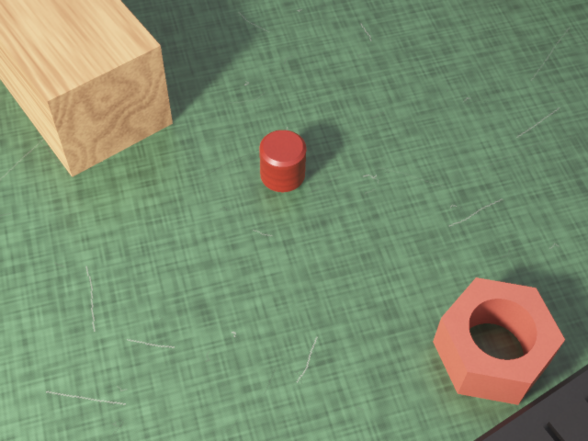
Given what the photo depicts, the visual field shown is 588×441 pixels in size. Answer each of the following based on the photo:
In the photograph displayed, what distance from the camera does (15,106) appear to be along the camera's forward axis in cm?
39.7

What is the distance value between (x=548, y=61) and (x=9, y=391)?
280 mm

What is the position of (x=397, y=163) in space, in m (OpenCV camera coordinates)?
(0.045, -0.025, 0.383)

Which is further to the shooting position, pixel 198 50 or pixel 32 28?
pixel 198 50

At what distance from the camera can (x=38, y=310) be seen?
13.44 inches

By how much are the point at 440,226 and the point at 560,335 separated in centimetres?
7.2

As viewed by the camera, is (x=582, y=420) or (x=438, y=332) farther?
(x=438, y=332)

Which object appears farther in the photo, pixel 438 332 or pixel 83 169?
pixel 83 169

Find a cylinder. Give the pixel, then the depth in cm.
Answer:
[282, 161], 35.6 cm

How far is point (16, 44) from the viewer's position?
1.151ft

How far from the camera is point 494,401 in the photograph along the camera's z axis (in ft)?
1.063

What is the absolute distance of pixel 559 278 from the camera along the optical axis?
13.88 inches

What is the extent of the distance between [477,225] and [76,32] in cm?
18.1

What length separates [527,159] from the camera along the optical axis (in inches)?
15.16

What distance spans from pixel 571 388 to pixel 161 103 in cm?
20.1

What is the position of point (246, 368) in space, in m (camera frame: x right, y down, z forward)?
(-0.018, 0.055, 0.329)

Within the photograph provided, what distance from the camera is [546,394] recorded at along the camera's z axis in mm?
312

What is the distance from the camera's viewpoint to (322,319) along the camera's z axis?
341 mm
